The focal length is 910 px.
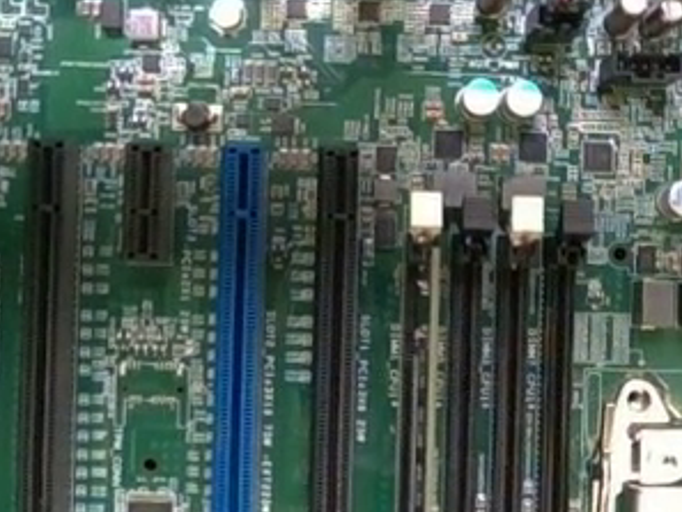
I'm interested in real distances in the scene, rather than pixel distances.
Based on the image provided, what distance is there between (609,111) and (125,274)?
114mm

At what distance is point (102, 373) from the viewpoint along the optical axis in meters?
0.199

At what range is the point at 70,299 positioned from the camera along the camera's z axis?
0.198 metres

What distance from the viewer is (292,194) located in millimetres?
200

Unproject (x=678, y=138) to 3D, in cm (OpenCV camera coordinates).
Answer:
(7.6, -2.6, 20.0)

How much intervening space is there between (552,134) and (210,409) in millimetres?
97

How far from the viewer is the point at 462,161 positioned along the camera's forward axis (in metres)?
0.201

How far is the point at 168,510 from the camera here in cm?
19.9

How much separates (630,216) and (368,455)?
7.9 centimetres

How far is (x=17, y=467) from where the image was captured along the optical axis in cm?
19.8

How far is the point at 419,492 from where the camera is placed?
0.197 meters

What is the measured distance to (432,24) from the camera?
20.1 centimetres

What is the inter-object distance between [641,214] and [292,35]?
87 millimetres

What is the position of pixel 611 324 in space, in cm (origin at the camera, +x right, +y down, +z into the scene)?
(6.0, 1.5, 19.9)

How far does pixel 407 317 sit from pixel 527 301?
2.7 cm

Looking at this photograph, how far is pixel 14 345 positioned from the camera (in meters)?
0.200

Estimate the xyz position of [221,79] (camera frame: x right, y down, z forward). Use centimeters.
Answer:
(-2.6, -3.9, 20.1)

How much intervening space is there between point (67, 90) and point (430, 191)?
8.4 cm
